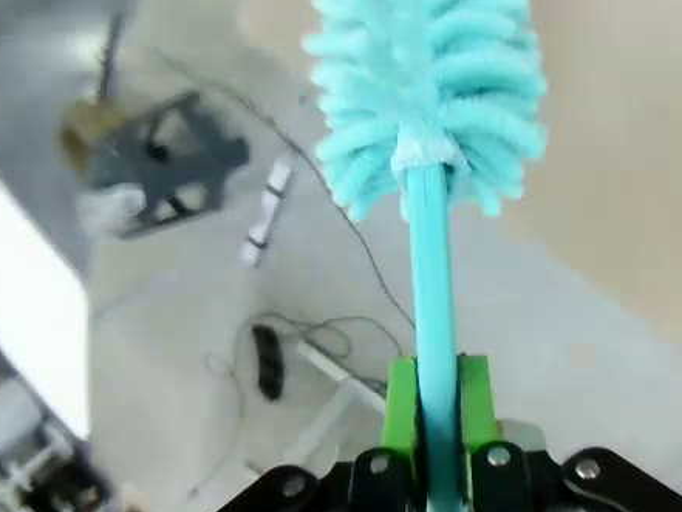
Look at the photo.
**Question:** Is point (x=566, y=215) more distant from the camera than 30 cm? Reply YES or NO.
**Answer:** YES

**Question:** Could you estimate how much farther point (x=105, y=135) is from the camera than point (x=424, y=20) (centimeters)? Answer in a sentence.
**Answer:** The camera's distance to point (x=105, y=135) is greater than its distance to point (x=424, y=20) by 143 cm.

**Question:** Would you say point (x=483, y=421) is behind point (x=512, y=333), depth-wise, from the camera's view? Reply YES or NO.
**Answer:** NO

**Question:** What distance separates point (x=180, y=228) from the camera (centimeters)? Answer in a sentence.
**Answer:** As far as I can tell, point (x=180, y=228) is 216 cm from the camera.

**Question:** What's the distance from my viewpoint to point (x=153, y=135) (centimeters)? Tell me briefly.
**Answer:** The distance between the lens and point (x=153, y=135) is 189 cm.

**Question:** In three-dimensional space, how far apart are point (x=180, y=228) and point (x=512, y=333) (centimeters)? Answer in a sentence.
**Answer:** The segment joining point (x=180, y=228) and point (x=512, y=333) has a length of 132 cm.

